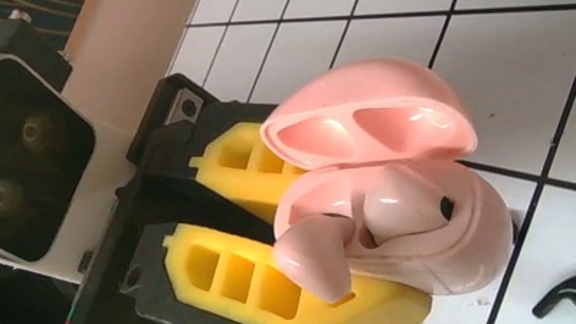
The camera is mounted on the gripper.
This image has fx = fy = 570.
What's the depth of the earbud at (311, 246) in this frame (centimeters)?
~11.2 centimeters
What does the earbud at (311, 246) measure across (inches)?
~0.6 inches
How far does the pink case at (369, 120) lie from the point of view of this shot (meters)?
~0.115 meters
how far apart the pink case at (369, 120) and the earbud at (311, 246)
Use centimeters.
~2.8 centimeters
